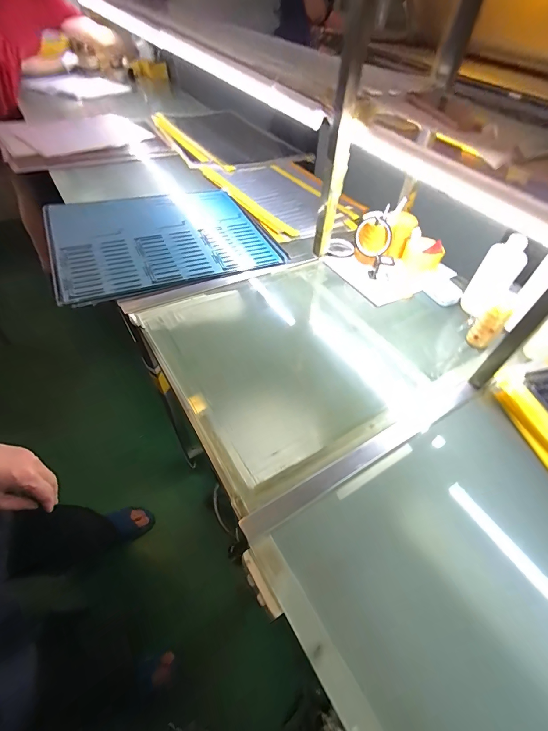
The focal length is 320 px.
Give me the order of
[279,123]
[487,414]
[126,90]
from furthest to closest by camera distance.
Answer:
[126,90], [279,123], [487,414]

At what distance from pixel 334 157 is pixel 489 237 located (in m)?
0.478

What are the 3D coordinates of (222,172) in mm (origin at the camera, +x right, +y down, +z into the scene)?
(-174, -688, 1249)

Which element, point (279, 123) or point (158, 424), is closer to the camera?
point (158, 424)

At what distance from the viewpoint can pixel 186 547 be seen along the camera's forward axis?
3.897 feet

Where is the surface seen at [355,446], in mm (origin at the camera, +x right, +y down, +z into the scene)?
(134, 135, 488)

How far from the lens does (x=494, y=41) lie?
1630 mm

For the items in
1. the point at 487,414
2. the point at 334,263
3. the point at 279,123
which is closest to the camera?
the point at 487,414

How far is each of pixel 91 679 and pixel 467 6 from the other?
1.921 m

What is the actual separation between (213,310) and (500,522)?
2.610ft

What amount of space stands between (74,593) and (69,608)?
0.154ft

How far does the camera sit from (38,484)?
1.350 ft

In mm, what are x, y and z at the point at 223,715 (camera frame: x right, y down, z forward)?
(-122, 885, 726)

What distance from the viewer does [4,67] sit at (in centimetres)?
150.5

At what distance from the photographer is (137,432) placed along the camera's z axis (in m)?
1.483

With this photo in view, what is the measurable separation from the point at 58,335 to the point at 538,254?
207.0cm

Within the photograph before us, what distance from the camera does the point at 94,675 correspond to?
3.029 feet

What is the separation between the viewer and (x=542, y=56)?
1.539m

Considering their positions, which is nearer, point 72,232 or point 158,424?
point 72,232

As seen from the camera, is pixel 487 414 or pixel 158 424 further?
pixel 158 424

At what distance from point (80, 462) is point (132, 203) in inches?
42.02

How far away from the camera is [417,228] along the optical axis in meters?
0.841

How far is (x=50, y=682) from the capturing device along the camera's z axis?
0.936 meters
